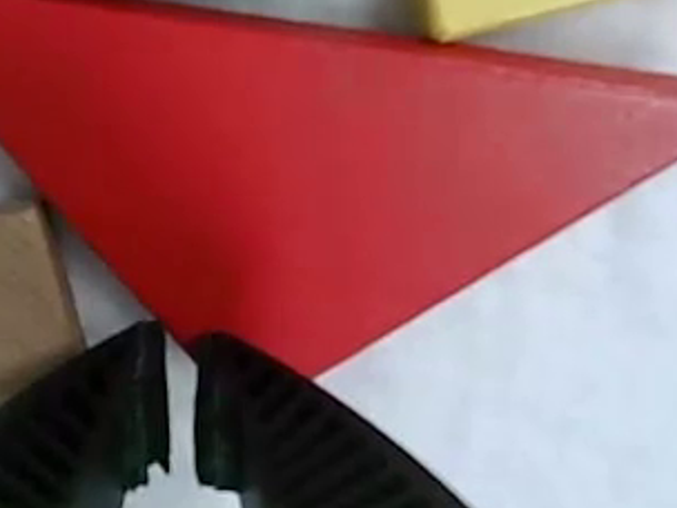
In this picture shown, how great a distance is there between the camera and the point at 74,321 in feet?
0.391

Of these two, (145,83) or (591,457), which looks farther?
(591,457)

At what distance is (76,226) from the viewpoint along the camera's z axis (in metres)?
0.110

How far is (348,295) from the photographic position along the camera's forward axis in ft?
0.375

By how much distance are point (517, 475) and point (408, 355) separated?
23 millimetres

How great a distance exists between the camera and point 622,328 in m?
0.131

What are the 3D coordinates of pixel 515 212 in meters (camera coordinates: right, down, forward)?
(0.018, -0.004, 0.110)

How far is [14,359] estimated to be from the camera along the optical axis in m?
0.118

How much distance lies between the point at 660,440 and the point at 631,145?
47 millimetres

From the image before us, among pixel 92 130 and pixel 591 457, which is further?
pixel 591 457

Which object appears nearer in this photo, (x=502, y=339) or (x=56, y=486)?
(x=56, y=486)

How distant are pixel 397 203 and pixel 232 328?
0.079 feet

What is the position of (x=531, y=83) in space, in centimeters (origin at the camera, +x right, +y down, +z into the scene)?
(1.9, -1.7, 10.6)

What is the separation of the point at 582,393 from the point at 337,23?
0.189ft

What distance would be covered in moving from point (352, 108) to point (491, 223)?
0.020 metres

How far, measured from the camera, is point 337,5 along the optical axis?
110 millimetres

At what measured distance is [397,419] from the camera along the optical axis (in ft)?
0.438

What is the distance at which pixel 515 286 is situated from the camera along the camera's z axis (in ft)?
0.420

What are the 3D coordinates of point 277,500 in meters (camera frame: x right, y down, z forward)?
(-0.006, 0.023, 0.095)

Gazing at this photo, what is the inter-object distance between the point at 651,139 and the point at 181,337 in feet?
0.181

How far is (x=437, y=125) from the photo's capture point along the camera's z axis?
10.6 centimetres
